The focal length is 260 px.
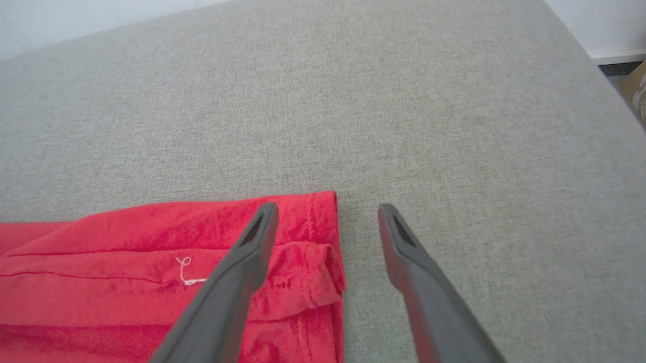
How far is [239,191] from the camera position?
18.5cm

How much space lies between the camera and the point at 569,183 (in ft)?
0.546

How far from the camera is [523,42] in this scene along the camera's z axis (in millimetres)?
227

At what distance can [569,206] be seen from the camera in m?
0.160

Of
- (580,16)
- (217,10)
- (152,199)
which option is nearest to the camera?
(152,199)

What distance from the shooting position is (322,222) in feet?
0.495

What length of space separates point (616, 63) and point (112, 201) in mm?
942

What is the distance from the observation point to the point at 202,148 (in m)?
0.204

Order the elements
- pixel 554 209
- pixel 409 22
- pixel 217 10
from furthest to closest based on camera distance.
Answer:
pixel 217 10, pixel 409 22, pixel 554 209

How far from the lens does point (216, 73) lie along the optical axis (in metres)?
0.241

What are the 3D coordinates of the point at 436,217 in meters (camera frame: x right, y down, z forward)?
(0.071, 0.022, 0.164)

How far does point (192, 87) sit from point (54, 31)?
47.8 centimetres

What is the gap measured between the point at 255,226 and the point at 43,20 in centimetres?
66.0

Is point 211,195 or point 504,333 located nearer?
point 504,333

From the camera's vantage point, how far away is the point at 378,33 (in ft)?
0.802

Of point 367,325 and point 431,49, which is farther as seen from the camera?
point 431,49

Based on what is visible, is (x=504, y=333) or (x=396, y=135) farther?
(x=396, y=135)

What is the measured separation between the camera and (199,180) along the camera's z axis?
19.2 cm

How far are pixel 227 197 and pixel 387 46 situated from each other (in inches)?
7.39

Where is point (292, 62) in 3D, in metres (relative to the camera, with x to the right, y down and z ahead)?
(-0.028, -0.107, 0.236)

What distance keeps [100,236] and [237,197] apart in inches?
3.33

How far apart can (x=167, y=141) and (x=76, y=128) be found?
101 millimetres

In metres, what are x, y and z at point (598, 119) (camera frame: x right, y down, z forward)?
(0.209, -0.047, 0.187)
